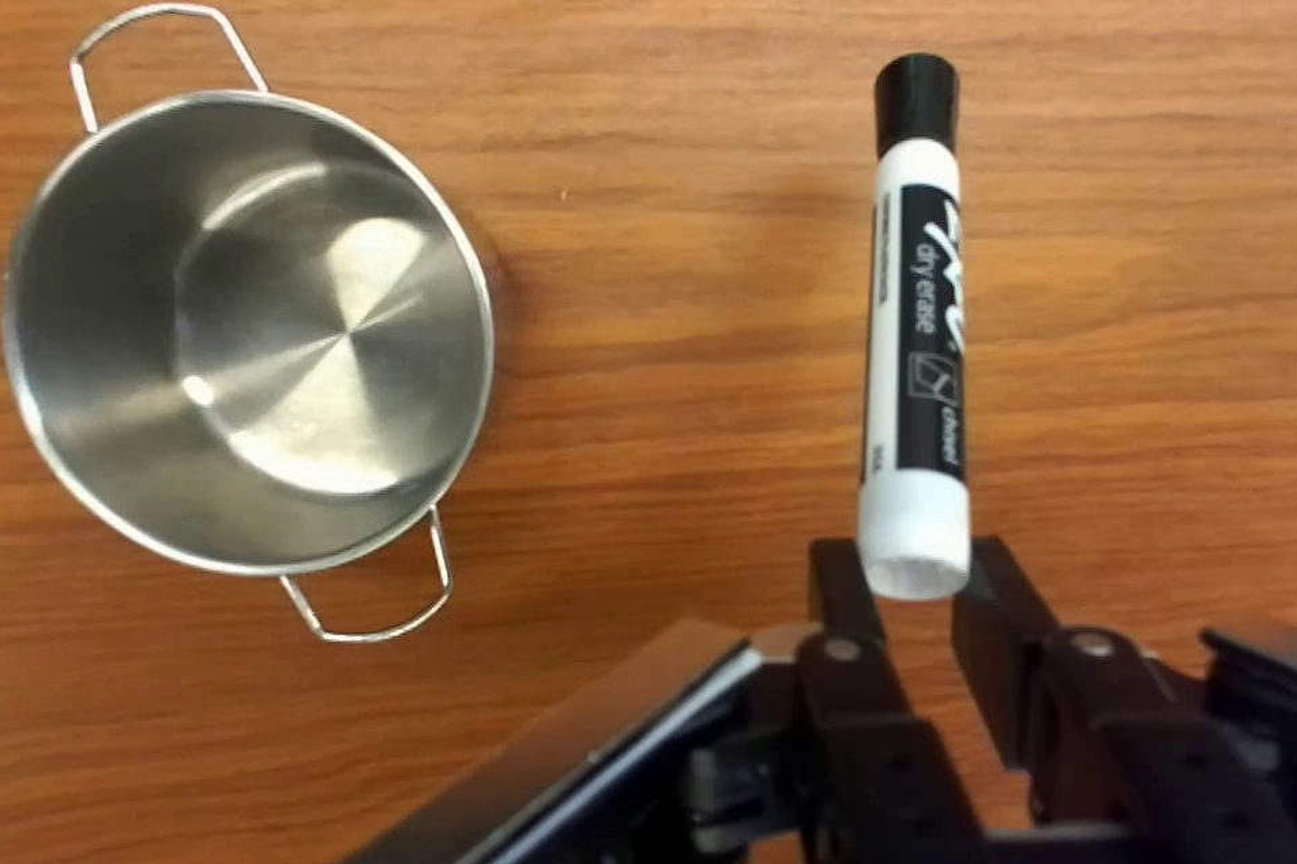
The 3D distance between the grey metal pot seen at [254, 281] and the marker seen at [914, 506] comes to 20 cm.
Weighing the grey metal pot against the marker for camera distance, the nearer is the marker.
